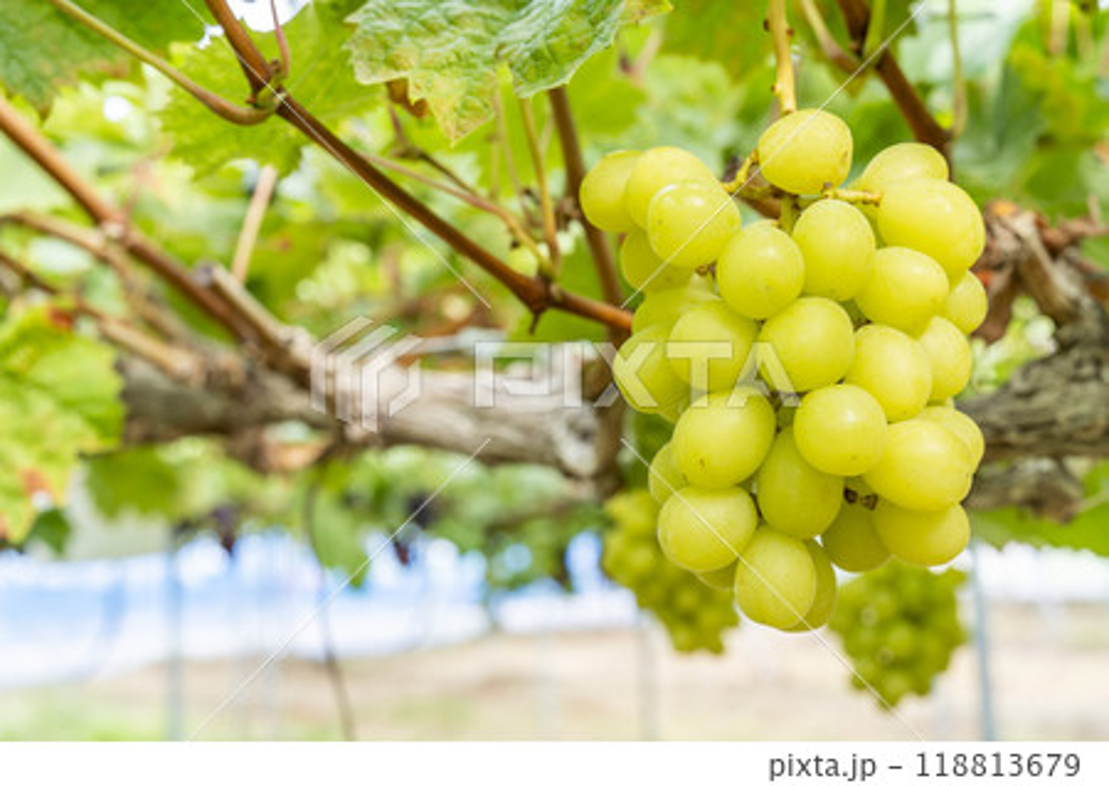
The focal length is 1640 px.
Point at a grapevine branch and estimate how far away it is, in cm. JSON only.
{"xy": [447, 230], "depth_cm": 68.9}
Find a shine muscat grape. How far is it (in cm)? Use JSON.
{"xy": [792, 378], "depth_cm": 58.6}
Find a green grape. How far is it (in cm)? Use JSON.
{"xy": [664, 577], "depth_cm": 104.5}
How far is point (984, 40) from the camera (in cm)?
96.1
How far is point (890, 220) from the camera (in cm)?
59.9
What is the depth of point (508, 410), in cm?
108.6
